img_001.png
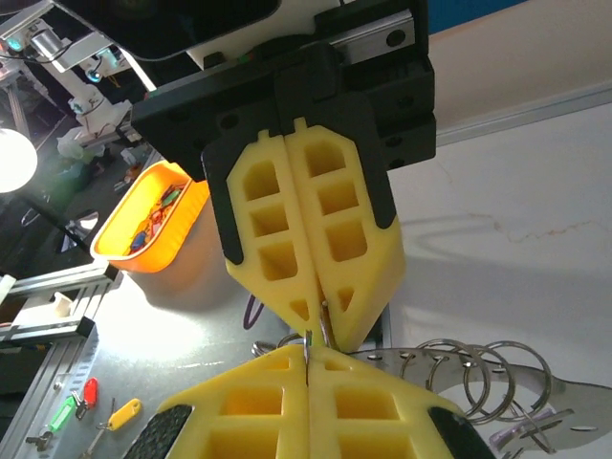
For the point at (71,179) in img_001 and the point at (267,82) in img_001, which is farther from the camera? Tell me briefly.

The point at (71,179) in img_001 is the farther one.

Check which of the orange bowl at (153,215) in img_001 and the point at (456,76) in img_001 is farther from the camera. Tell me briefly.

The orange bowl at (153,215) in img_001 is further away.

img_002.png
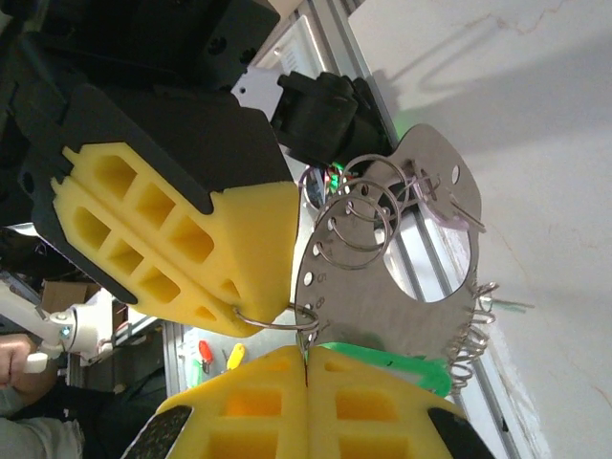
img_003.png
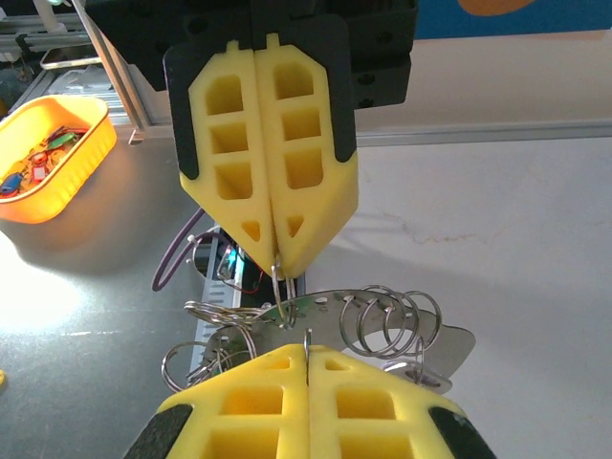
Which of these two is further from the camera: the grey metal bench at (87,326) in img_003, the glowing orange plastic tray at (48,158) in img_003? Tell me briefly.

The glowing orange plastic tray is the farther one.

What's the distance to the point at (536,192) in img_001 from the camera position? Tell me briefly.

It's about 46.9 centimeters away.

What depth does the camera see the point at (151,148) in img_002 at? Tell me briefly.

Looks like 8.2 centimeters.

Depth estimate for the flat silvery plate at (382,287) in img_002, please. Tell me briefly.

About 13.3 centimeters from the camera.

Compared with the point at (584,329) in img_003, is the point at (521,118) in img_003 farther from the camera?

yes

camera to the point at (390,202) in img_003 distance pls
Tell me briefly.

Estimated at 55.3 centimeters.

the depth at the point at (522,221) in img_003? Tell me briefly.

It's about 52.2 centimeters away.

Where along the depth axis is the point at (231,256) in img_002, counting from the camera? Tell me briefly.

Roughly 9.0 centimeters from the viewpoint.

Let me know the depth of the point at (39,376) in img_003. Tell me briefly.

Maybe 41.1 centimeters.

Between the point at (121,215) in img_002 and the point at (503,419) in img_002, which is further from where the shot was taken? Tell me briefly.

The point at (503,419) in img_002 sits farther back.

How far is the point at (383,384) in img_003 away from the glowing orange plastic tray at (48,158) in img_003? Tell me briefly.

Roughly 72.6 centimeters in a straight line.

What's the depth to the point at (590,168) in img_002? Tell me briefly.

It's about 30.3 centimeters away.

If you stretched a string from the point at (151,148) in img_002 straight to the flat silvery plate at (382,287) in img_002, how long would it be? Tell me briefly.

My estimate is 8.8 centimeters.

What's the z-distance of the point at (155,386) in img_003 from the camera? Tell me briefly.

About 40.0 centimeters.

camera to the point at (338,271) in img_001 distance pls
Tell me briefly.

Approximately 10.0 centimeters.

